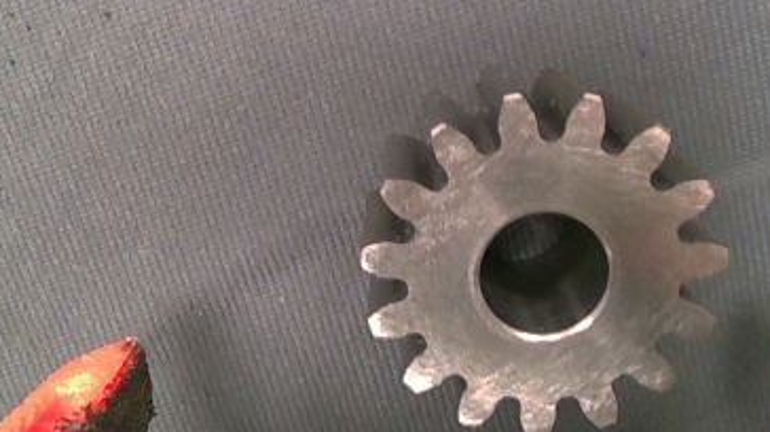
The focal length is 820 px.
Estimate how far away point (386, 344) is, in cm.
12.1
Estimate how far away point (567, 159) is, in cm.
9.8
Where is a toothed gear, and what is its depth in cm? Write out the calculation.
Position in the image: (534, 174)
Opposite edges: (362, 265), (724, 265)
Apparent size = 724 − 362 = 362 px
Actual size ≈ 4.5 cm
Depth = focal length × actual size ÷ apparent size = 820 × 4.5 ÷ 362 = 10.2 cm
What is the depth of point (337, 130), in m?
0.114
